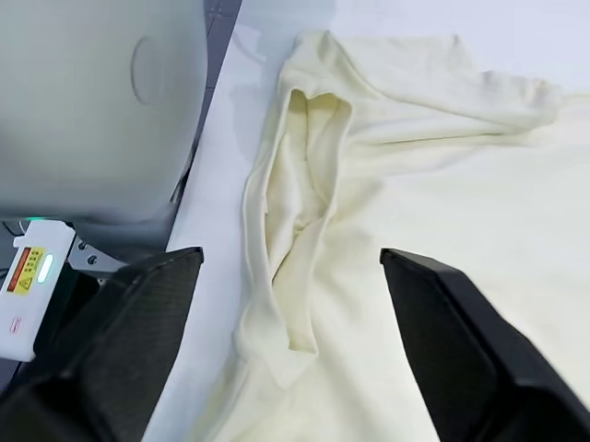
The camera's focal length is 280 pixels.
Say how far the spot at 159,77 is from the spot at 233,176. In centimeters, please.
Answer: About 7.9 centimeters.
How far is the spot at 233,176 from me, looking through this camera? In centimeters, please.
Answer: About 19.9 centimeters.
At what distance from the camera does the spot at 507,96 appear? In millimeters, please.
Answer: About 233 millimeters.
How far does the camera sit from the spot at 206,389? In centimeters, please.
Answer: About 14.2 centimeters.
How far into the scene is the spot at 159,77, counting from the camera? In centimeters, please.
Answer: About 12.7 centimeters.
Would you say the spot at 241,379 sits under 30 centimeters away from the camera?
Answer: Yes.
